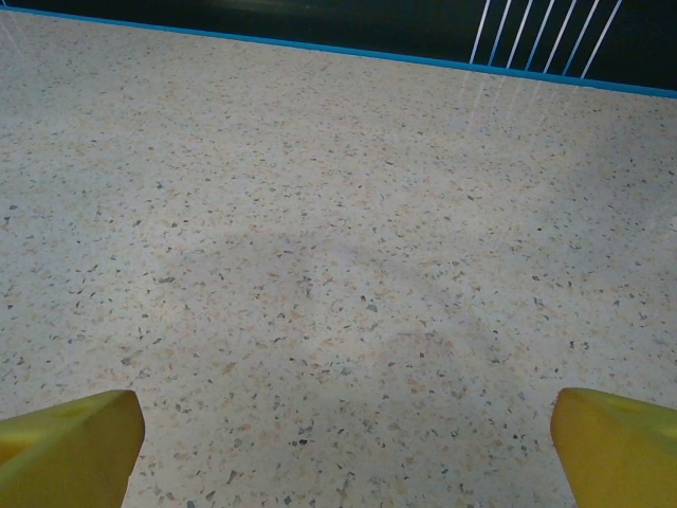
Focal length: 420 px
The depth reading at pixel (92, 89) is 31.9 cm.
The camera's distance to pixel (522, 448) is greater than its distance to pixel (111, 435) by 7.6 cm.
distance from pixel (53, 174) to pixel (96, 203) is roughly 4.4 cm
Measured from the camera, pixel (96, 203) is 23.5 cm away.
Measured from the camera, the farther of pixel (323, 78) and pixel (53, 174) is pixel (323, 78).
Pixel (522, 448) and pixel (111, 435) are 14.5 cm apart.
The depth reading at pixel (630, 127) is 32.9 cm.
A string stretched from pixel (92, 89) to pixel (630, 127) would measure 42.8 cm.
